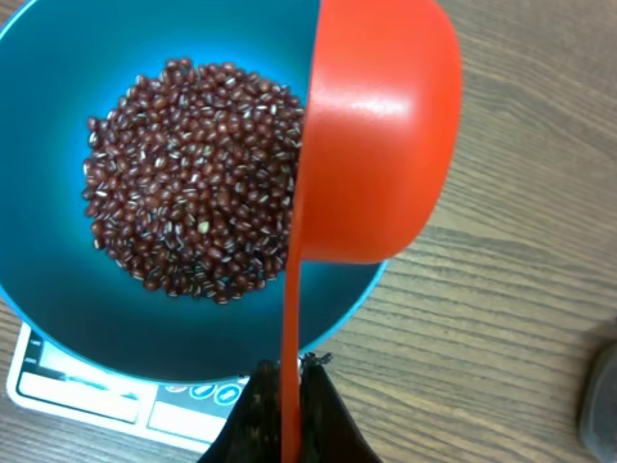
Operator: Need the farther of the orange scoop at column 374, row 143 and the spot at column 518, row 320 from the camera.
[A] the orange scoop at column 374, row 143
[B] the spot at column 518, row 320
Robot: B
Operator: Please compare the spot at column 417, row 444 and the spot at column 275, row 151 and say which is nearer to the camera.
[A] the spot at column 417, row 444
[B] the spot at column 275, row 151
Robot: B
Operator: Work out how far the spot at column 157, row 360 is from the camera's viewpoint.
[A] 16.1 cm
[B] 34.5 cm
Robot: A
